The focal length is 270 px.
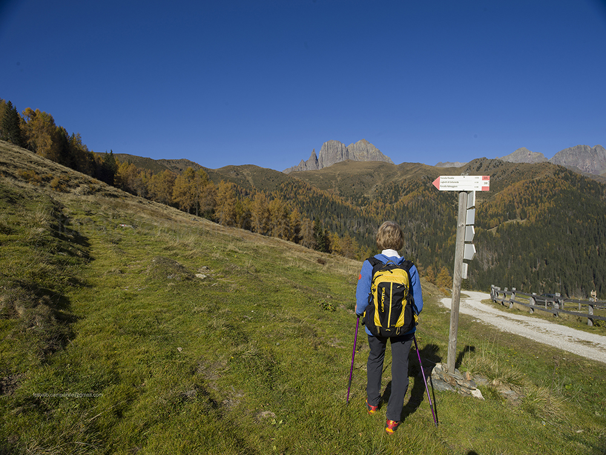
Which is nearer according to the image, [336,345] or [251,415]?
[251,415]

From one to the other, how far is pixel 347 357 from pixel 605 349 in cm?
1256

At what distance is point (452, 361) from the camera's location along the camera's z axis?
19.6 feet

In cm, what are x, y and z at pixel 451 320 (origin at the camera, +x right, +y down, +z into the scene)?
(335, 209, 599)

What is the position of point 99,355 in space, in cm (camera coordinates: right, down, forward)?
(-371, 233, 484)

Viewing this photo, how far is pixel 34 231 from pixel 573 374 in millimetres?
18328

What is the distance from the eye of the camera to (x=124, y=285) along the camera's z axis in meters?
8.72

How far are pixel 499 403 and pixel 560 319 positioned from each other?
1726 centimetres

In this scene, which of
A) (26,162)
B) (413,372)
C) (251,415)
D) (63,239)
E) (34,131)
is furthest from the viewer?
(34,131)

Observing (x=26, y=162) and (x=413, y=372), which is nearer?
(x=413, y=372)

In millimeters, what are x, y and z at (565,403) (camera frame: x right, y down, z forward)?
(5652, 3790, 5711)

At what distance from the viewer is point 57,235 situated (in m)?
11.0

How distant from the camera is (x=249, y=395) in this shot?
4.55 m

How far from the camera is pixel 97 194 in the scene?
3086 cm

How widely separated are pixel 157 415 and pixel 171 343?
219cm

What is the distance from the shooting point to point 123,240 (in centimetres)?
1477

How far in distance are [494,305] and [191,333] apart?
27.6 m

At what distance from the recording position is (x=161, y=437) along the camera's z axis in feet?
11.2

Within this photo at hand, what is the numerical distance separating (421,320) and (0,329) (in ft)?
49.1

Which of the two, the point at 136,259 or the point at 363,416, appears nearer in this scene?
the point at 363,416

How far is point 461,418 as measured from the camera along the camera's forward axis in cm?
470

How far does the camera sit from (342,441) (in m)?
3.82

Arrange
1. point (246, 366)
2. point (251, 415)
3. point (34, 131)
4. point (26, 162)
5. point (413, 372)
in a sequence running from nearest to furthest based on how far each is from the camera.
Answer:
point (251, 415) < point (246, 366) < point (413, 372) < point (26, 162) < point (34, 131)
